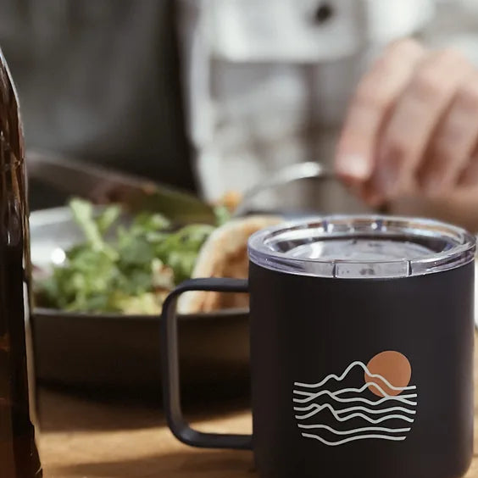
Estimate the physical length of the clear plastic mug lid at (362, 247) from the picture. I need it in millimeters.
close to 93 millimeters
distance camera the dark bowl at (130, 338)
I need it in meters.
Approximately 0.761 meters.
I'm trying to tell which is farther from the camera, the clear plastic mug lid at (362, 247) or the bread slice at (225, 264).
The bread slice, I'd say.
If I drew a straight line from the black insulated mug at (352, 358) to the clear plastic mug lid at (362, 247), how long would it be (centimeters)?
Roughly 5.6 centimeters.
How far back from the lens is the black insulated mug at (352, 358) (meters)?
It's 0.657 meters away.
